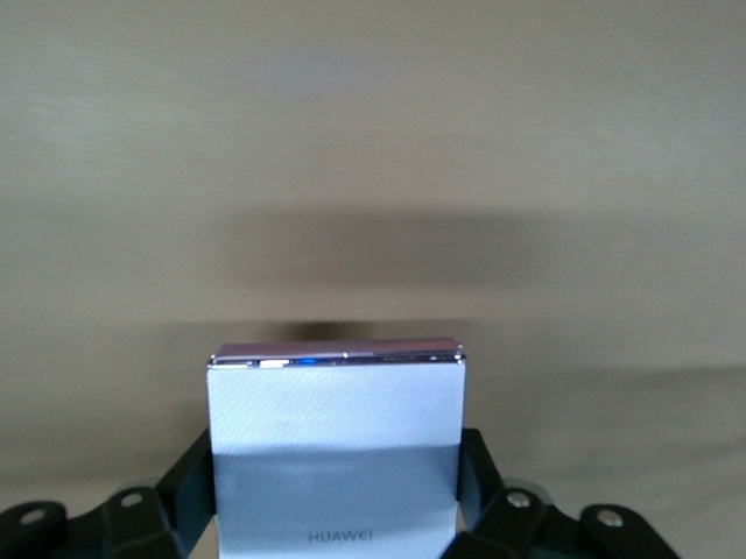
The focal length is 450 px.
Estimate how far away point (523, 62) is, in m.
0.17
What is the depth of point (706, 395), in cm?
21.3
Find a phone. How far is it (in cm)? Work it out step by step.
Position in the image: (335, 436)
Opposite edges: (213, 453), (458, 447)
Apparent size = √((458 - 213)² + (453 - 447)²) = 245 px
True size ≈ 7.0 cm
Distance from the camera = focal length × true size / apparent size = 450 × 7.0 / 245 = 12.9 cm
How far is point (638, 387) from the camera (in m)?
0.21
